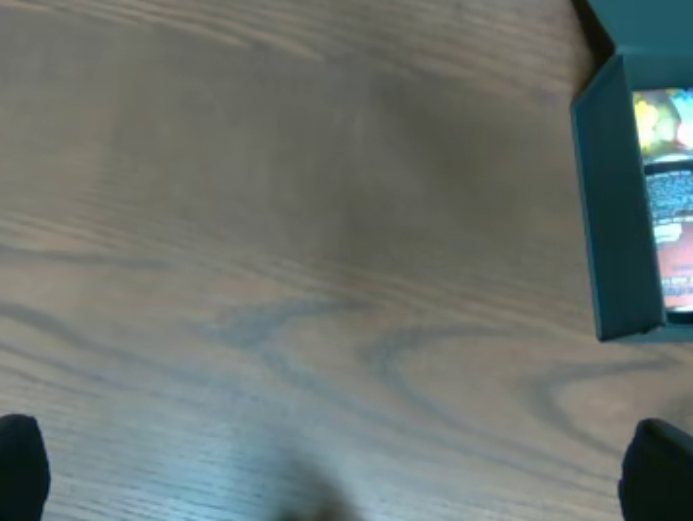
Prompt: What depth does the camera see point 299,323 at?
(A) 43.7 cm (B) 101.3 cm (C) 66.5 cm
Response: (A) 43.7 cm

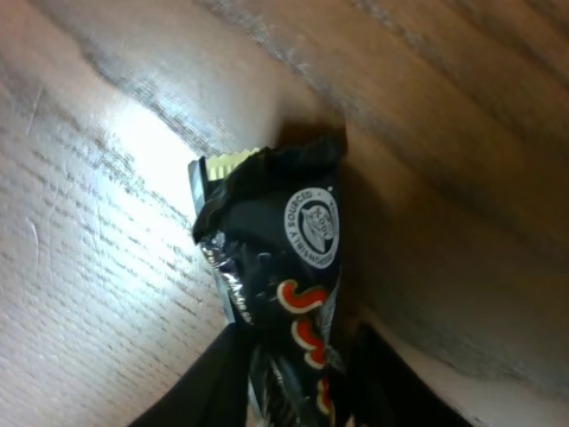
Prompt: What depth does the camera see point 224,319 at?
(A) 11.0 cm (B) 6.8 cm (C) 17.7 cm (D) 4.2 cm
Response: (A) 11.0 cm

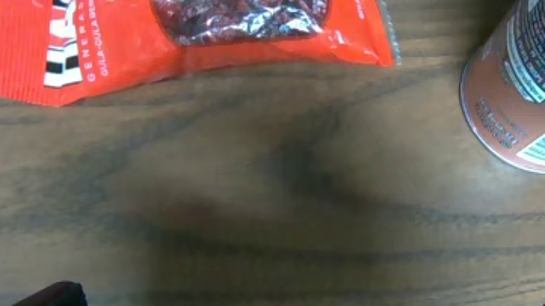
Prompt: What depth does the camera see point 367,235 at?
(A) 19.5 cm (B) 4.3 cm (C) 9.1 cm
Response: (A) 19.5 cm

